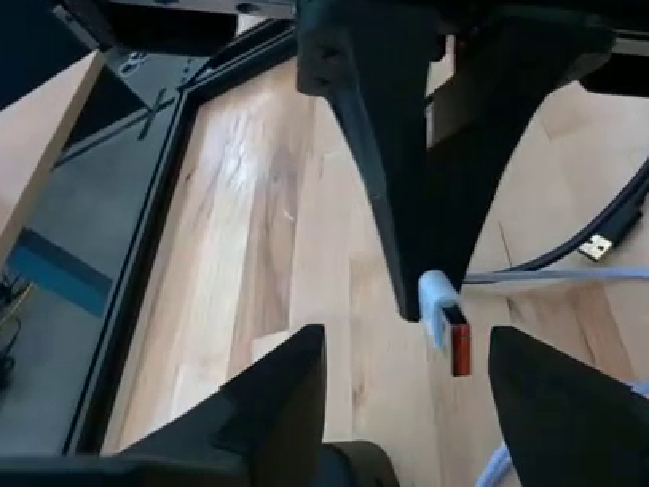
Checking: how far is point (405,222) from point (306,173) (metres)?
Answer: I'd say 0.299 metres.
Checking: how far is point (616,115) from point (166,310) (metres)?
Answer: I'd say 0.345 metres.
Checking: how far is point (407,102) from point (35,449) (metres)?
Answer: I'd say 2.085 metres.
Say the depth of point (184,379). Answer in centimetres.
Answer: I'd say 35.9 centimetres.
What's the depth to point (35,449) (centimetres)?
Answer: That's 180.1 centimetres.
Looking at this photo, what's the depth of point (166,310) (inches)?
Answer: That's 16.4 inches.
